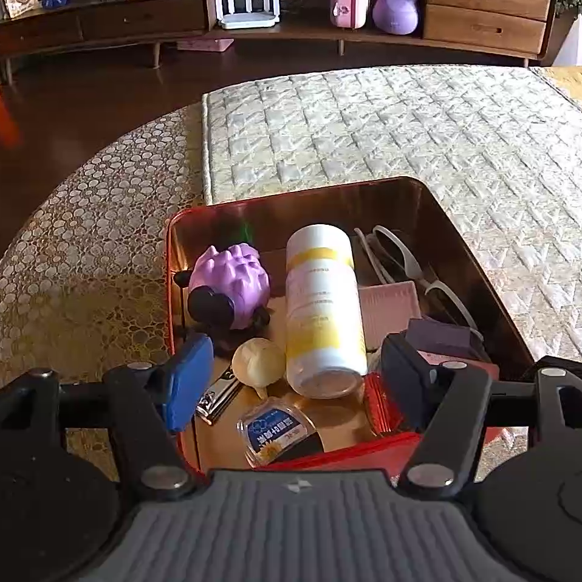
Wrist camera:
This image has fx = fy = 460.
Query: If only the left half of the picture were kept, would the part of the pink case at pixel column 391, row 304 be cropped out?
Result: yes
Query: With x increasing rightward, is the step dx from the pink case at pixel column 391, row 304 to the image centre positive?
Result: no
